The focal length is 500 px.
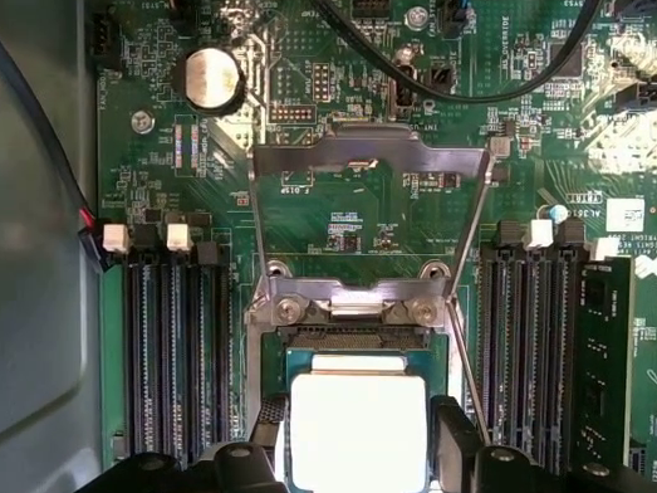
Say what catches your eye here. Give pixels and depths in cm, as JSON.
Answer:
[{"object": "cpu", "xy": [359, 438], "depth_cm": 14.1}, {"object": "open socket", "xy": [349, 316], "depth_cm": 16.8}]

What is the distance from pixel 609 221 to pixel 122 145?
172 mm

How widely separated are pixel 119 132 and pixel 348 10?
9.0 cm

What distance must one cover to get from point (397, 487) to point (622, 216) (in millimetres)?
120

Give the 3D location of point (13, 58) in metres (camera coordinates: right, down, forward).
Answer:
(-0.083, -0.049, 0.128)

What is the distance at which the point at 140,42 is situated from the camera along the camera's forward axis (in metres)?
0.172

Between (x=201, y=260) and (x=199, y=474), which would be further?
(x=201, y=260)

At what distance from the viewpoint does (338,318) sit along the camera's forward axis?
0.169 meters

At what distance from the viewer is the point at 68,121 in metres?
0.156

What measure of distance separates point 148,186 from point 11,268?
0.056m

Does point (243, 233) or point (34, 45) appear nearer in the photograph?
point (34, 45)

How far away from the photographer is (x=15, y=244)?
12.9 cm

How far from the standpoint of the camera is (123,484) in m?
0.089

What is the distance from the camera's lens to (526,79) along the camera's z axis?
17.4 centimetres

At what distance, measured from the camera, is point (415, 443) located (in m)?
0.140

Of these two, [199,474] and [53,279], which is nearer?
[199,474]

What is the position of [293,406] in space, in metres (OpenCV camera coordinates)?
(-0.010, 0.047, 0.144)

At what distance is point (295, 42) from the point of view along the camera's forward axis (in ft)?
0.566
